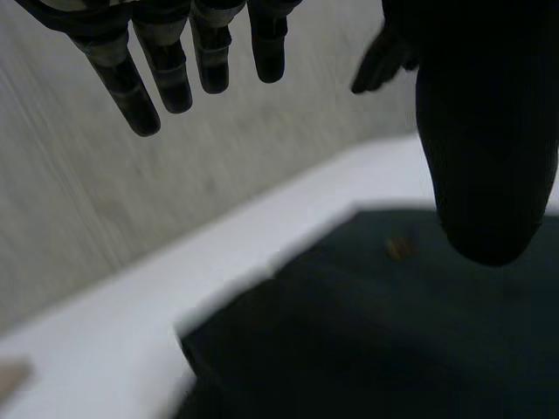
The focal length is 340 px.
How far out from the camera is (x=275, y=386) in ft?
0.645

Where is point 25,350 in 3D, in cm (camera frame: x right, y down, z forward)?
(-30.9, 16.8, 41.2)

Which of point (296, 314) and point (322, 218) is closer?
point (296, 314)

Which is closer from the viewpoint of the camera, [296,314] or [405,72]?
[296,314]

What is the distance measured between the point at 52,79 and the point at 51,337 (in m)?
0.371

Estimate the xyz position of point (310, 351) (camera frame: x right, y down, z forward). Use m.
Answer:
(0.019, 0.087, 0.214)

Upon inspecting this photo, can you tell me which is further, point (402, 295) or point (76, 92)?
point (76, 92)

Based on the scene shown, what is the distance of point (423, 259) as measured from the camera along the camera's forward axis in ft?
0.885

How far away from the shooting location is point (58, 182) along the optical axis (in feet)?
1.713

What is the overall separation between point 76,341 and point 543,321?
43.1cm

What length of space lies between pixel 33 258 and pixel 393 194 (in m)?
0.534

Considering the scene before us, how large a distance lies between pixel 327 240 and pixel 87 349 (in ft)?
0.920

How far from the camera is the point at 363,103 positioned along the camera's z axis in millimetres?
918

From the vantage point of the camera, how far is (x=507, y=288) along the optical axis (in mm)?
214

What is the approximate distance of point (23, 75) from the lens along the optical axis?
0.491m

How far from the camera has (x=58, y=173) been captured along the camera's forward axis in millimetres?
521

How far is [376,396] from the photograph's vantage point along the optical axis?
17.2 cm

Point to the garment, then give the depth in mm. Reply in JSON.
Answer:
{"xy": [376, 341], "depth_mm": 205}
